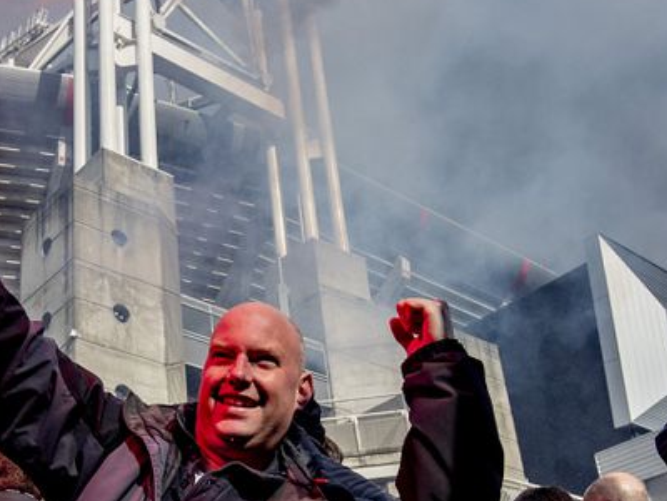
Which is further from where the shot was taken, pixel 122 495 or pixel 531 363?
pixel 531 363

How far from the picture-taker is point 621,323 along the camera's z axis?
3489cm

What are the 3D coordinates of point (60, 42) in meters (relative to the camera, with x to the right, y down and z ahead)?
(-7.14, -5.42, 28.79)

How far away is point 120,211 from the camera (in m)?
20.9

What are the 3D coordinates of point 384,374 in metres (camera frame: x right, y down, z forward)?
(1.10, 2.77, 25.05)

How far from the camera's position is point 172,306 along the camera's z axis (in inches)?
802

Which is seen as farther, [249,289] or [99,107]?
[249,289]

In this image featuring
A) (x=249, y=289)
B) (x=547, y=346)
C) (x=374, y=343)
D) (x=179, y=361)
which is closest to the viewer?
(x=179, y=361)

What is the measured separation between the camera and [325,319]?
1010 inches

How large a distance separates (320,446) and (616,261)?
1365 inches

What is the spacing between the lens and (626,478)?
3.79 meters

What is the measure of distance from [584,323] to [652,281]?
3.46 m

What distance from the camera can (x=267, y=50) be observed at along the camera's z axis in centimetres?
3127

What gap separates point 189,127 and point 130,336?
9.91 m

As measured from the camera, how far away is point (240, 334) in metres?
2.09

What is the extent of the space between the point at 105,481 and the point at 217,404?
298mm

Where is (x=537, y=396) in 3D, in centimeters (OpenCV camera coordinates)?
(720, 518, 4020)

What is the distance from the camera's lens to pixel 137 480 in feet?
6.05

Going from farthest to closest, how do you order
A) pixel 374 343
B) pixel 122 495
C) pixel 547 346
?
pixel 547 346 → pixel 374 343 → pixel 122 495

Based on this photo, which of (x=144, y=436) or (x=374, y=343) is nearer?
(x=144, y=436)

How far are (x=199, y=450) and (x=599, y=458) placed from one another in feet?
111

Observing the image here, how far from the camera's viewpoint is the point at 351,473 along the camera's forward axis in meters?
2.65

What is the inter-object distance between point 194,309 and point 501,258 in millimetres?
16139
